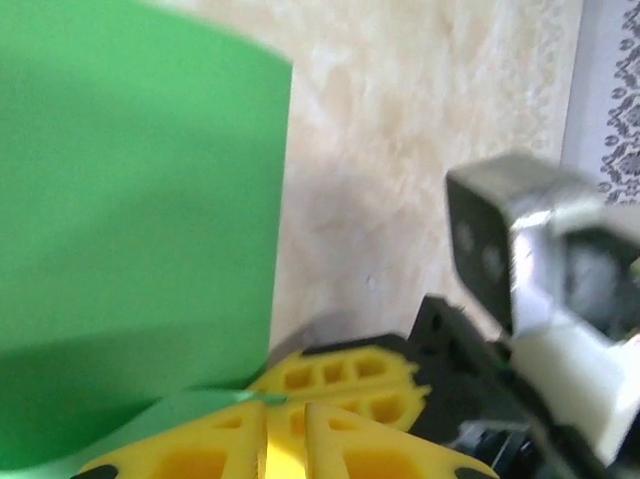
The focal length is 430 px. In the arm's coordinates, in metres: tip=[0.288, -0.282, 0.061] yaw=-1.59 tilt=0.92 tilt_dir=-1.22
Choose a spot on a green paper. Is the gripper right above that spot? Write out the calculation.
Green paper: at (113, 128)
Going straight down, the gripper lands at: (157, 367)
Error right in the image: about -0.010 m
Error up in the image: about 0.065 m
Image right, in the arm's axes = (cos(yaw), sin(yaw)) = (cos(-1.59), sin(-1.59)) = (-0.019, -1.000)
Image up, in the arm's axes = (-sin(yaw), cos(yaw)) = (1.000, -0.019)
Move = error right * image right + error up * image up = -0.010 * (-0.019, -1.000) + 0.065 * (1.000, -0.019) = (0.065, 0.009) m
New position = tip + move = (0.288, -0.282) + (0.065, 0.009) = (0.353, -0.273) m
Distance to move = sqrt(0.065^2 + 0.009^2) = 0.066 m
Lined up (within 0.02 m)? 0.066 >= 0.02, so no
